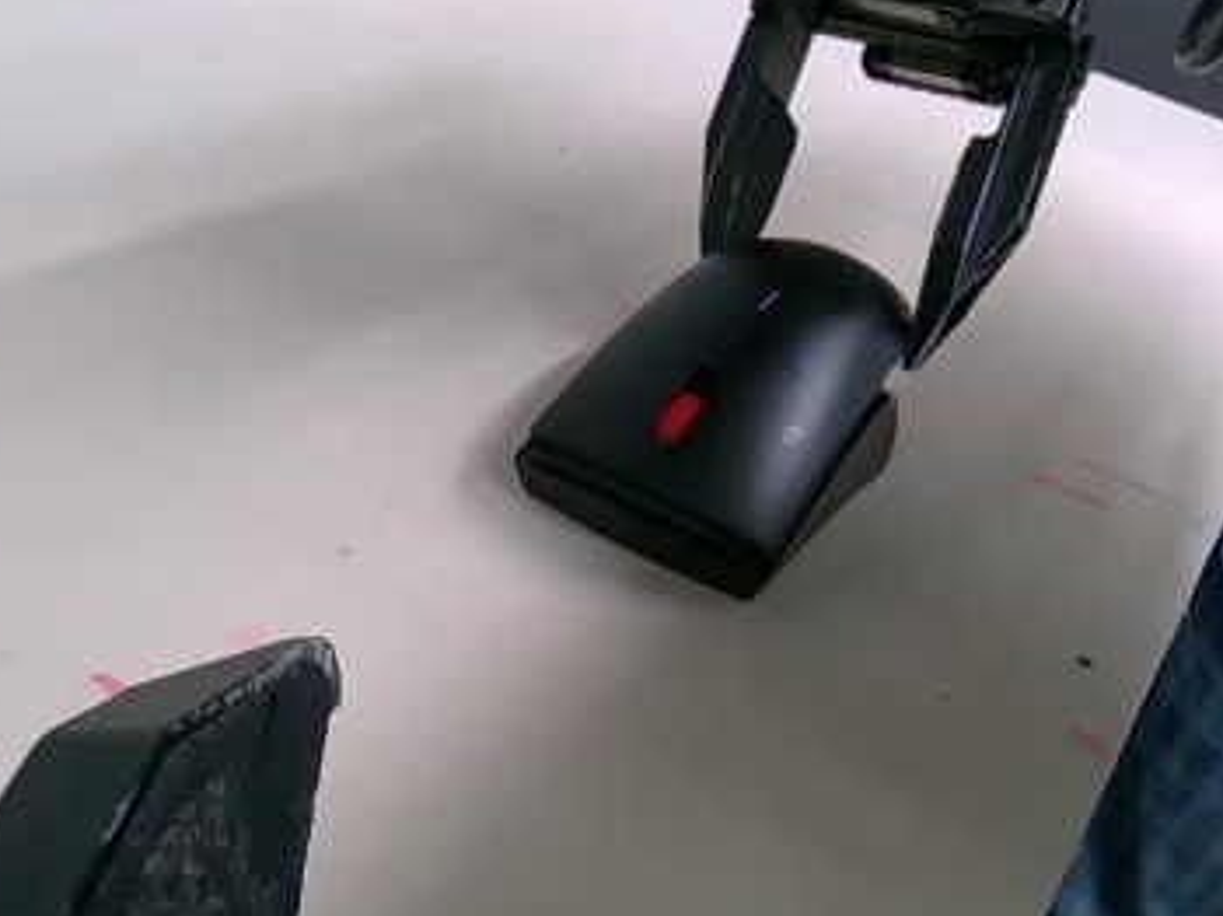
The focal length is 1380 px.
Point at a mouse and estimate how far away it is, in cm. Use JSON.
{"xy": [728, 417], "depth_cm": 27.1}
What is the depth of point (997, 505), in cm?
31.5
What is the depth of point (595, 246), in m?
0.374
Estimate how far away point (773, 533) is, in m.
0.259
